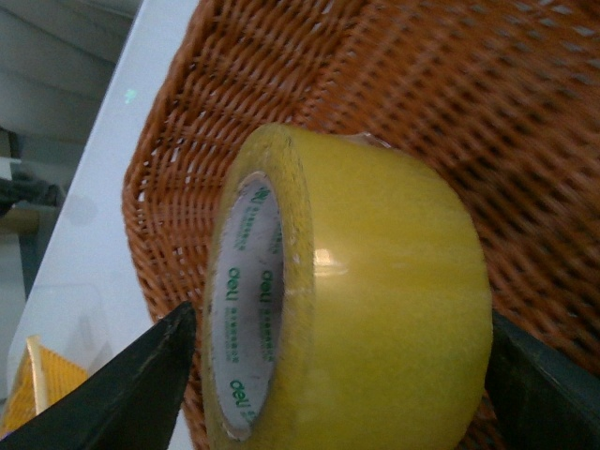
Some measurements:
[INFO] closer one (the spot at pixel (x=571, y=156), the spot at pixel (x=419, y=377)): the spot at pixel (x=419, y=377)
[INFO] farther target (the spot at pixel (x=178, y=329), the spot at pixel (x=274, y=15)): the spot at pixel (x=274, y=15)
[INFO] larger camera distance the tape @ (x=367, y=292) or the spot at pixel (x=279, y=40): the spot at pixel (x=279, y=40)
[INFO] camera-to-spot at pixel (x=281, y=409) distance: 7.2 cm
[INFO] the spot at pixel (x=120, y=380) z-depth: 6.9 cm
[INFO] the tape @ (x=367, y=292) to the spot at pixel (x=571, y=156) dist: 9.6 cm
